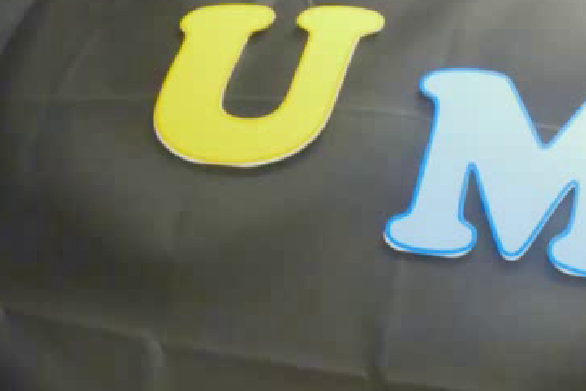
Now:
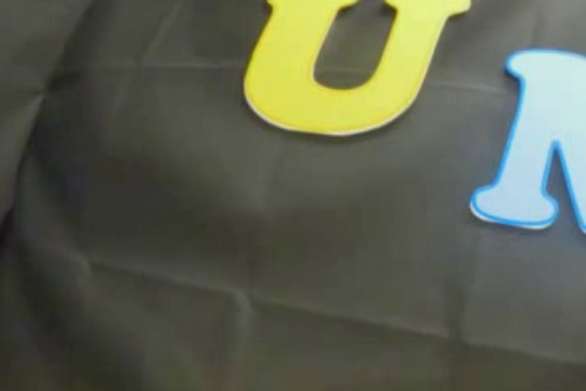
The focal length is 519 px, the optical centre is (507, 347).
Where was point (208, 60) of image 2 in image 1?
[120, 92]
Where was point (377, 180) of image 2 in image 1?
[286, 212]
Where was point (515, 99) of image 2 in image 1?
[430, 122]
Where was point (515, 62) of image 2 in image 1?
[429, 83]
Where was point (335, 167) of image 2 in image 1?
[245, 201]
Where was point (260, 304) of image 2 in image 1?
[172, 346]
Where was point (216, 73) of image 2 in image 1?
[128, 105]
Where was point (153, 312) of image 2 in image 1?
[69, 357]
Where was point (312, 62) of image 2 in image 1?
[221, 90]
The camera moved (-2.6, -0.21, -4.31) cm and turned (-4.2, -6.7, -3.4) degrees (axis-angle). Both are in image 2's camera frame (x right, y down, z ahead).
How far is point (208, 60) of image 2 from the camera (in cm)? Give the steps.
Same point in image 1: (120, 92)
Lens distortion: too large to triangulate
Estimated depth ≈ 69.0 cm
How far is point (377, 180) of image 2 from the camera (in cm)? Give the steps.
Same point in image 1: (286, 212)
Lens distortion: too large to triangulate
Estimated depth ≈ 75.7 cm
